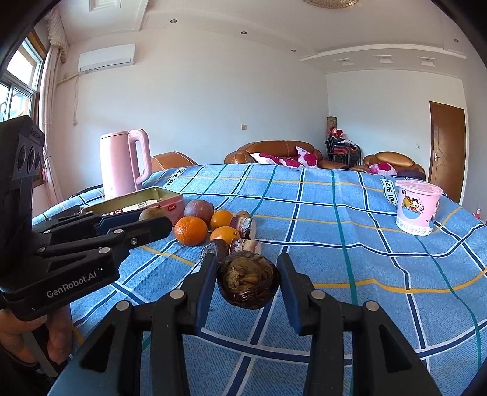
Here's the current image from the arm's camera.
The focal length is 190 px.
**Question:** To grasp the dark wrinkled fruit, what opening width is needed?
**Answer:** 3.7 cm.

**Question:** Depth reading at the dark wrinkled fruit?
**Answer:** 10.1 cm.

